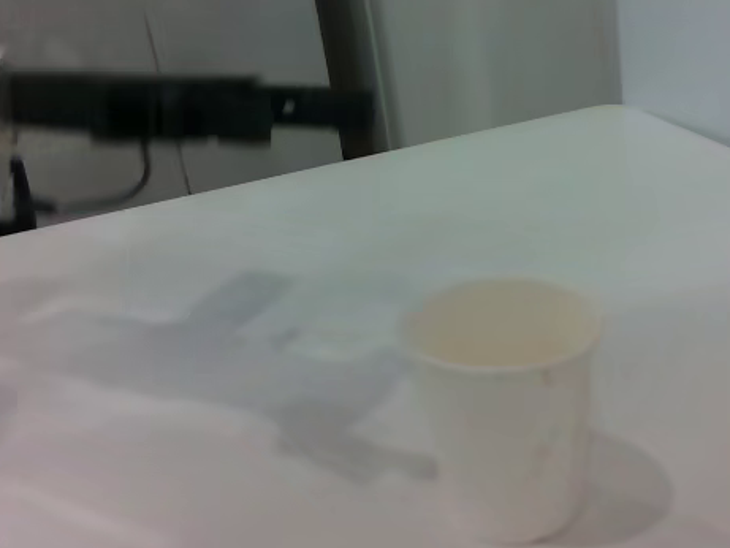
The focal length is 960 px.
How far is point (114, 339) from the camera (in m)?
0.55
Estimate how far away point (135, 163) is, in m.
1.80
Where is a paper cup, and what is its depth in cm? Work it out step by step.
Pixel: (498, 347)
Opposite edges: (425, 411), (588, 411)
Apparent size = 588 - 425 = 163 px
Real size ≈ 5.9 cm
Depth = focal length · real size / apparent size = 960 · 5.9 / 163 = 34.7 cm
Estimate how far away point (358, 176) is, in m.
0.76
